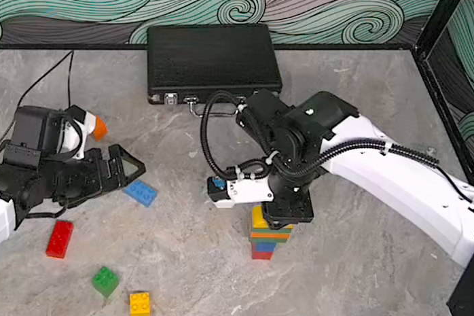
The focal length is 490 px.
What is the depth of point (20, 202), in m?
0.584
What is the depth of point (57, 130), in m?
0.677
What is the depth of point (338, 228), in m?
0.931
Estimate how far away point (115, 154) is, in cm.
73.2
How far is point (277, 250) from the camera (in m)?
0.900
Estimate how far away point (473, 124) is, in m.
1.094
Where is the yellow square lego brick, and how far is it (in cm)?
(140, 304), 80.7 cm
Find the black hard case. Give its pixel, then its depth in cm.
(183, 63), 113.4 cm
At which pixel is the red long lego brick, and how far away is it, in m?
(62, 231), 0.909 m
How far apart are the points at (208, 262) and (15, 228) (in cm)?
42.4
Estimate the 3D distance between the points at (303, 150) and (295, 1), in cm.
68.2
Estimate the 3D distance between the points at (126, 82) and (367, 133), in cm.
70.6
